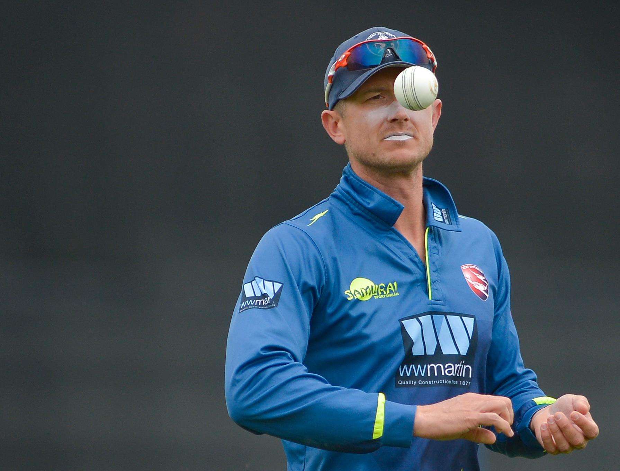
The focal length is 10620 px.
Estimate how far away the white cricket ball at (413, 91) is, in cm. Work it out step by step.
Opposite edges: (393, 88), (438, 88)
Actual span ≈ 7.0 cm
Span in the image = 438 - 393 = 45 px
Distance = focal length · actual span / span in the image = 10620 · 7.0 / 45 = 1652.0 cm
